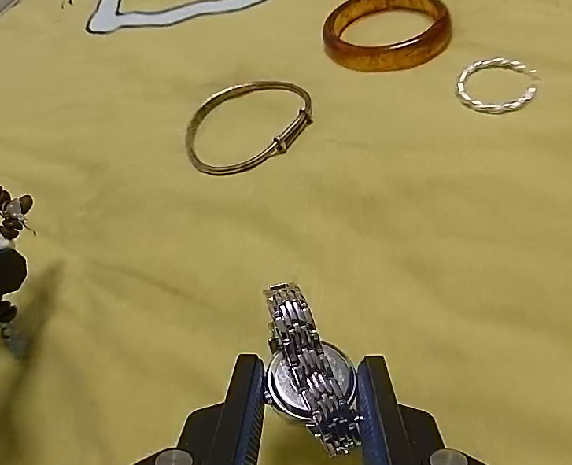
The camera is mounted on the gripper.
Measured from the camera, the farther of pixel [200, 154] and pixel [258, 56] is pixel [258, 56].
The distance separating pixel [284, 185] and pixel [200, 154] is roughly 5.6 cm.
Between pixel [57, 6] and pixel [478, 388], the lens is nearest to pixel [478, 388].
A straight line from pixel [57, 6] to pixel [30, 116] would be 29.8 cm long.
Depth comparison of pixel [30, 116] and pixel [284, 185]: the farther is pixel [30, 116].
